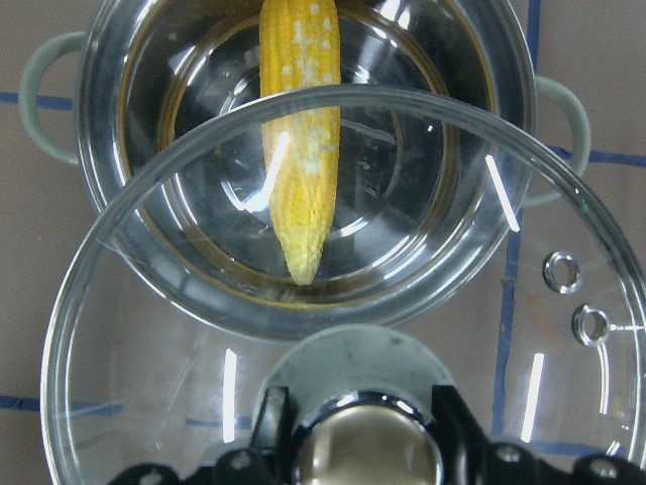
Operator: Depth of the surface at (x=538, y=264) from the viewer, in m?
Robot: 0.383
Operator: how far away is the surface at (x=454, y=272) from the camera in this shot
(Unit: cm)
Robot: 25.3
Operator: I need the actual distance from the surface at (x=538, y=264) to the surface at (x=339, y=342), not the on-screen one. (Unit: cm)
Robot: 28.7
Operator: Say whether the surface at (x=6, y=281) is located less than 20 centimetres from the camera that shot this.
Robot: no
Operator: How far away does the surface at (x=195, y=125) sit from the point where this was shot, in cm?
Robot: 32.4
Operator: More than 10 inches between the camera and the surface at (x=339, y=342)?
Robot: no
